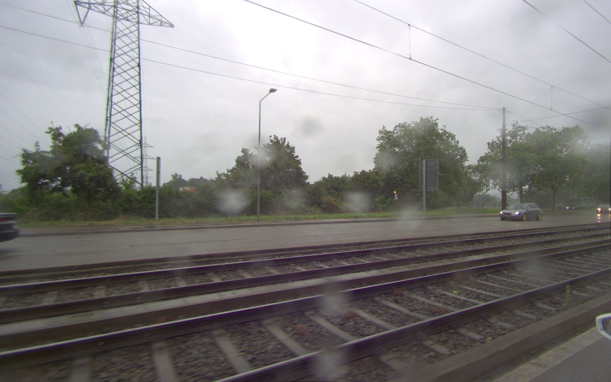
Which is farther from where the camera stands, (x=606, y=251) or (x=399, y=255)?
(x=606, y=251)

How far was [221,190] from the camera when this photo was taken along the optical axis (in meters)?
24.3

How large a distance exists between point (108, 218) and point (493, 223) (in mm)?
21334

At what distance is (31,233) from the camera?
28.6 ft

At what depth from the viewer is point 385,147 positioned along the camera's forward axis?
5440cm

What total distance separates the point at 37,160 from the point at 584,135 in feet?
213

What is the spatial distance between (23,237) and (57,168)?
36.3 ft

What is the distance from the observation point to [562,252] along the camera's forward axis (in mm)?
9304

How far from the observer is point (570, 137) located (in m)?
50.9

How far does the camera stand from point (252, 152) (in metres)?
35.9

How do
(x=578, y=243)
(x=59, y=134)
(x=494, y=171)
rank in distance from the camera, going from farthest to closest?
(x=494, y=171)
(x=59, y=134)
(x=578, y=243)

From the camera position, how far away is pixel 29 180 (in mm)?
16642

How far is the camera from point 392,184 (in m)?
53.3

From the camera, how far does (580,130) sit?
160 ft

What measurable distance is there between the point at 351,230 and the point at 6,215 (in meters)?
12.3

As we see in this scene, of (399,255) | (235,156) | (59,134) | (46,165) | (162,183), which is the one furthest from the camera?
(235,156)

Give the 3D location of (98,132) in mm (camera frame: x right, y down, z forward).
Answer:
(-12693, -3554, 18960)

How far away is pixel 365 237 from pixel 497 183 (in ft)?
163

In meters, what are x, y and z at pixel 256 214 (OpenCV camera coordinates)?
(-3.68, 1.47, 22.50)

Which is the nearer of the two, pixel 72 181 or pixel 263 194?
pixel 72 181

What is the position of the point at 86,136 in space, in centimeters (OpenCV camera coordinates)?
(-1278, -313, 1805)

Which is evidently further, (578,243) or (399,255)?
(578,243)

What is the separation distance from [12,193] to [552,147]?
57.1m
